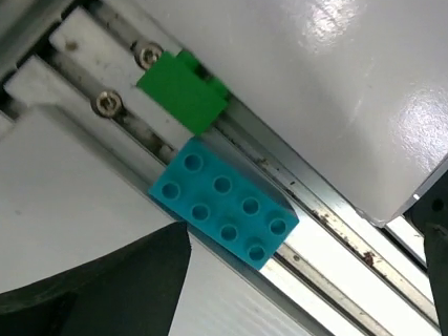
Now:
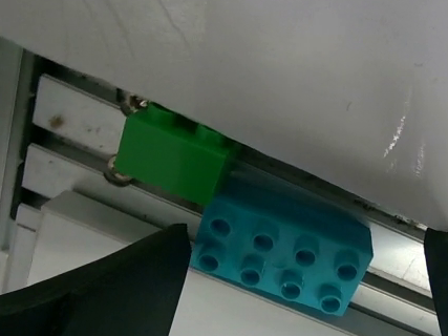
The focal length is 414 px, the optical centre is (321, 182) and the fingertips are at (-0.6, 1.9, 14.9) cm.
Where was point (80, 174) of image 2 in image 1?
[68, 96]
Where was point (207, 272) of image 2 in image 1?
[160, 201]
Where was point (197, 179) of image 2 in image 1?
[200, 114]
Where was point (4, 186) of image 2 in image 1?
out of view
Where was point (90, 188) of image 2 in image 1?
[73, 111]
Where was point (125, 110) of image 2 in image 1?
[137, 58]
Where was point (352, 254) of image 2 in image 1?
[284, 214]
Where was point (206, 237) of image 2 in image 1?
[177, 168]
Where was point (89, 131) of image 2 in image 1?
[98, 63]
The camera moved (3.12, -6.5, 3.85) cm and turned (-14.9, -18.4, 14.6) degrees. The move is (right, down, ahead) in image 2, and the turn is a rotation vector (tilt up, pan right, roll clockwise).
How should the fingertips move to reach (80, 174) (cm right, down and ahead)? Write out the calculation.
In image 1: (68, 96)
Lens distortion: small
Without the rotation = (68, 96) rotated by (14.9, 18.4, -14.6) degrees = (189, 44)
Shift in y = 44 − 174 = -130 px
Pixels from centre = 44 − 182 = -138 px
Depth = (focal length × move down − pixels from centre × move ahead) ÷ shift = (414 × (-6.5) − (-138) × 3.85) ÷ (-130) = (-2691 − (-531.3)) ÷ (-130) = -2159.7 ÷ (-130) = 16.6 cm
Right of the camera = (x − centre x) × depth ÷ focal length = (80 − 321) × 16.6 ÷ 414 = -9.7 cm
Down from the camera = (y − centre y) × depth ÷ focal length = (174 − 182) × 16.6 ÷ 414 = -0.3 cm
Offset = (right, down, depth) − fingertips = (-9.7, -0.3, 16.6) − (-0.6, 1.9, 14.9) = (-9.1, -2.2, 1.7) cm
Between the fingers? no
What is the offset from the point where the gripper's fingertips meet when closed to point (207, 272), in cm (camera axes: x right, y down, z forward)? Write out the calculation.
In image 1: (160, 201)
Lens distortion: small
Without the rotation = (160, 201) rotated by (14.9, 18.4, -14.6) degrees = (295, 116)
Shift in y = 116 − 272 = -156 px
Pixels from centre = 116 − 182 = -66 px
Depth = (focal length × move down − pixels from centre × move ahead) ÷ shift = (414 × (-6.5) − (-66) × 3.85) ÷ (-156) = (-2691 − (-254.1)) ÷ (-156) = -2436.9 ÷ (-156) = 15.6 cm
Right of the camera = (x − centre x) × depth ÷ focal length = (207 − 321) × 15.6 ÷ 414 = -4.3 cm
Down from the camera = (y − centre y) × depth ÷ focal length = (272 − 182) × 15.6 ÷ 414 = 3.4 cm
Offset = (right, down, depth) − fingertips = (-4.3, 3.4, 15.6) − (-0.6, 1.9, 14.9) = (-3.7, 1.5, 0.7) cm
Between the fingers? maybe
